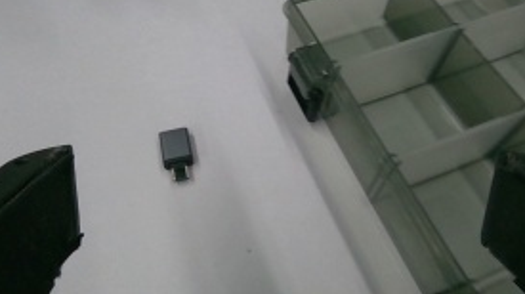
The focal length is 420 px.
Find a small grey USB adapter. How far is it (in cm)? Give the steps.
Location: (174, 138)
Opposite edges: (174, 131), (181, 180)
Span in the image = √((181 − 174)² + (180 − 131)²) = 49 px
Real span ≈ 2.4 cm
Depth = focal length × real span ÷ span in the image = 420 × 2.4 ÷ 49 = 20.6 cm
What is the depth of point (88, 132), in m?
0.215
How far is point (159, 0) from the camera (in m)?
0.265
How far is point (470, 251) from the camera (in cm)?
17.6
